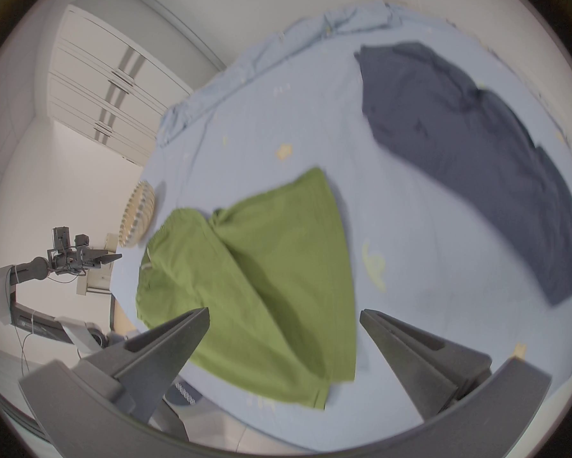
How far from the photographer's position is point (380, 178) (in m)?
0.19

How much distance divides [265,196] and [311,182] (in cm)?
7.2

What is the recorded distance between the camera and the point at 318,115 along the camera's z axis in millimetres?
268

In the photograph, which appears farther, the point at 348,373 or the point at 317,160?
the point at 317,160

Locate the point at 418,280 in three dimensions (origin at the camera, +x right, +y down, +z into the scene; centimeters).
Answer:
(13.5, 5.2, 13.7)

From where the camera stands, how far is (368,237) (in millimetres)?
175

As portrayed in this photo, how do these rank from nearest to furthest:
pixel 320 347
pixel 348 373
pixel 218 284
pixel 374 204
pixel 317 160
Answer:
pixel 348 373 < pixel 320 347 < pixel 374 204 < pixel 218 284 < pixel 317 160

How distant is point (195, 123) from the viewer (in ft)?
2.04

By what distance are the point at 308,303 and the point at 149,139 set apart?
2.19 m

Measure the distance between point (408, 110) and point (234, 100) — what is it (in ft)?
1.81

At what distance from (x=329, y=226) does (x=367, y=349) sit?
5.56 inches

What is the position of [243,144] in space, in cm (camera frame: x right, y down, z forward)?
(-9.5, -19.1, 34.6)

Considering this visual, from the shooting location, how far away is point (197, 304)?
246 mm

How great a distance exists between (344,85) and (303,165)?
0.21m

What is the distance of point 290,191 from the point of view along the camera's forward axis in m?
0.23

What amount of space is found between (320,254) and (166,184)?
2.092ft

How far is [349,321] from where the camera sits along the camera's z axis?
0.498 feet

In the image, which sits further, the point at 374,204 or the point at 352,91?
the point at 352,91

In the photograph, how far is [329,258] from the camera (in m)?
0.18

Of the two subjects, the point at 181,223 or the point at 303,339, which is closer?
the point at 303,339

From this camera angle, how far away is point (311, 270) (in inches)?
7.47

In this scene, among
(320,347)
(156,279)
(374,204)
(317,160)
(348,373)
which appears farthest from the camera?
(156,279)

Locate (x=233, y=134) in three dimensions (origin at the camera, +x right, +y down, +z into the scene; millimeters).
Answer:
(-135, -247, 386)
